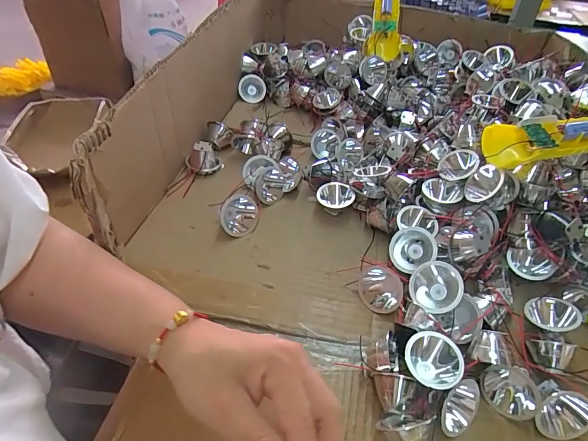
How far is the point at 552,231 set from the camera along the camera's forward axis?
0.341 m

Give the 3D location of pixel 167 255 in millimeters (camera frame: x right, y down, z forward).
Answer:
(-120, 33, 383)

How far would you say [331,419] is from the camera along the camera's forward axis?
0.227m

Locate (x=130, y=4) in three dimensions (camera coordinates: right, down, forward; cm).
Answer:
(-46.9, -62.4, 116.0)

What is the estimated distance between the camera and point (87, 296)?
0.272 meters

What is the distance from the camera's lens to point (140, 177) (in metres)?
0.397

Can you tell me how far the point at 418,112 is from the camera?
1.748ft

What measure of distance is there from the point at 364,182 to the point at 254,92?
0.275 metres

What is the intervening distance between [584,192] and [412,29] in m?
0.347

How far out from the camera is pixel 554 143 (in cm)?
34.9

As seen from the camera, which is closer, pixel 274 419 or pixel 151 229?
pixel 274 419

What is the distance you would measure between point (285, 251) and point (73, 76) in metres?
1.334

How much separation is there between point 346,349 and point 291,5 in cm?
51.1

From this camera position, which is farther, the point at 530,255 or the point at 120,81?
the point at 120,81

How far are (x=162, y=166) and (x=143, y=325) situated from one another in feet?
0.724

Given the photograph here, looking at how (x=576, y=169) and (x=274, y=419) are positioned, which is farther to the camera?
(x=576, y=169)

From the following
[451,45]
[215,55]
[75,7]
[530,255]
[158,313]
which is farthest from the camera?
[75,7]

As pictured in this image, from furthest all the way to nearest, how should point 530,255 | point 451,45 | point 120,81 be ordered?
point 120,81 → point 451,45 → point 530,255

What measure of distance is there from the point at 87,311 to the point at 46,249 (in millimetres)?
51

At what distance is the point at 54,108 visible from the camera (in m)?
0.806

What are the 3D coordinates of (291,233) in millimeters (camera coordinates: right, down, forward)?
(-1, 14, 431)

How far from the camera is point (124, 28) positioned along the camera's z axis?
4.050 feet

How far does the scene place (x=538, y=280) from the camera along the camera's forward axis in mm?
353
